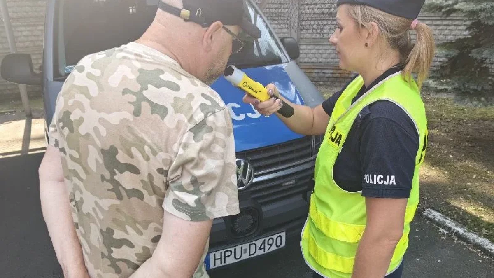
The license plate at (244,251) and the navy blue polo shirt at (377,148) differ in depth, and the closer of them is the navy blue polo shirt.
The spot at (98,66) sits 5.5 ft from the camera.
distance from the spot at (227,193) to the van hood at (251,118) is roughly 5.2 ft
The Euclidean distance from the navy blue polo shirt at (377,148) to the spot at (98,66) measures 3.2 ft.
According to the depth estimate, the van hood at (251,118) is 10.5 ft from the camera.
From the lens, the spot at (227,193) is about 5.4 ft away.
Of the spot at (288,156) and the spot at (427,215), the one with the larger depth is the spot at (427,215).
